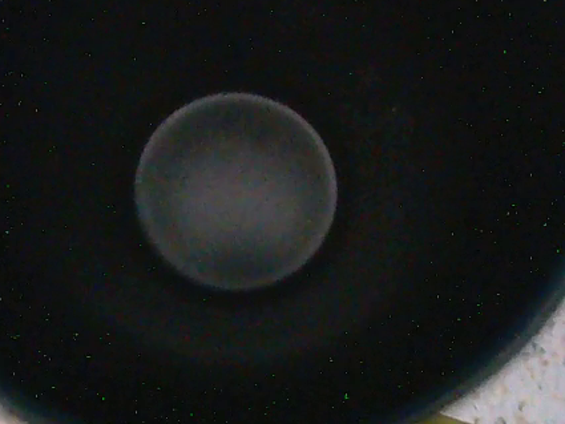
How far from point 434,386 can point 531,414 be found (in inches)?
4.79

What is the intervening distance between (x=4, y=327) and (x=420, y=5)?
0.252ft

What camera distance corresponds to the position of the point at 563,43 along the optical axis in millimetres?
66

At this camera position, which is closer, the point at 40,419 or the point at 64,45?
the point at 40,419

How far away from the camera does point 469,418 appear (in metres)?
0.153

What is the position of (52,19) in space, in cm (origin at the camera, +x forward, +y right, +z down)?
(9.0, -4.0, -3.3)

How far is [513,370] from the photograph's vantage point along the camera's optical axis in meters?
0.155

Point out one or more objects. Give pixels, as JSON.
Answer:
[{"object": "black mug", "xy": [235, 190]}]

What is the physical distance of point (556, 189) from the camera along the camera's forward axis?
0.063 meters

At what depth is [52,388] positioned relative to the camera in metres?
0.054

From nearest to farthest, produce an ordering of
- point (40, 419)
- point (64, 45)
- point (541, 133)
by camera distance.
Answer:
point (40, 419), point (541, 133), point (64, 45)

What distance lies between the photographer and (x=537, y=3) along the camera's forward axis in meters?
0.068

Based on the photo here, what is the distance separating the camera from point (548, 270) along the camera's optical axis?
5.8 centimetres

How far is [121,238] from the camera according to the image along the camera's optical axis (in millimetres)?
115

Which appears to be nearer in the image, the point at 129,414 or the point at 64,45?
the point at 129,414

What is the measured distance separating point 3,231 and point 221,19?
62 mm

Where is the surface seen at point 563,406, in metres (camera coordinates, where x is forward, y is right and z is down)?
(0.155, 0.085, 0.059)
